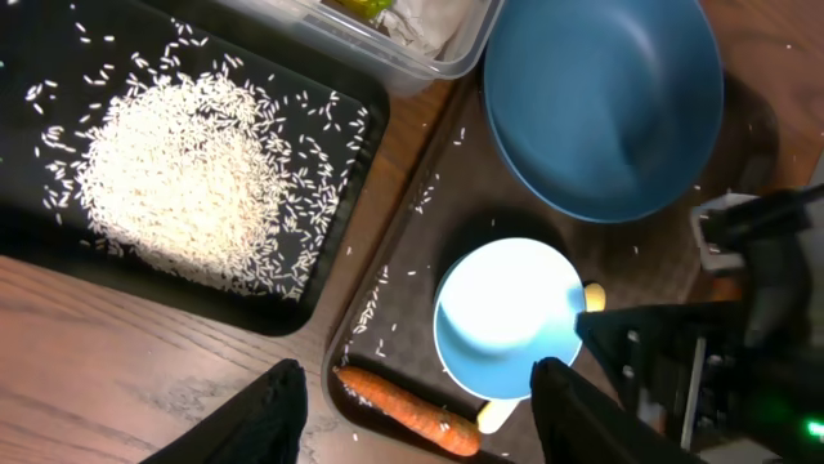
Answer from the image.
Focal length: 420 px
### how far forward must the claw go to be level with the dark blue plate at 605,75
12.2 inches

### If the hand keeps moving straight where it points, how far until the fingertips are level with the black tray at 44,53?
8.8 inches

### Does the end effector have to travel left to line up with the dark blue plate at 605,75?
no

### Is the black tray at 44,53 sitting left or right of the fingertips?
left

### End effector frame, image vertical: up or down toward the dark blue plate at 605,75?
up

